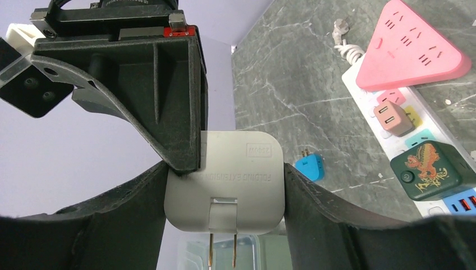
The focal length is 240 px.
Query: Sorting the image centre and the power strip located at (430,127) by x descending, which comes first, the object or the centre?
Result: the object
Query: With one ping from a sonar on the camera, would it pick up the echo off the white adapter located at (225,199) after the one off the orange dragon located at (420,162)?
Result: no
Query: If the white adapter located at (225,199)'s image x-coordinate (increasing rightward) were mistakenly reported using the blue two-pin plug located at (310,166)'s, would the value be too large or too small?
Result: too large
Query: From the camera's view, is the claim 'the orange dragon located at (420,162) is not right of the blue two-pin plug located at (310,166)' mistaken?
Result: yes
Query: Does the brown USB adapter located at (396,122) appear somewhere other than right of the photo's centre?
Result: no
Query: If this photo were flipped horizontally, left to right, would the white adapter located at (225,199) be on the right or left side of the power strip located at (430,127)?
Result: right
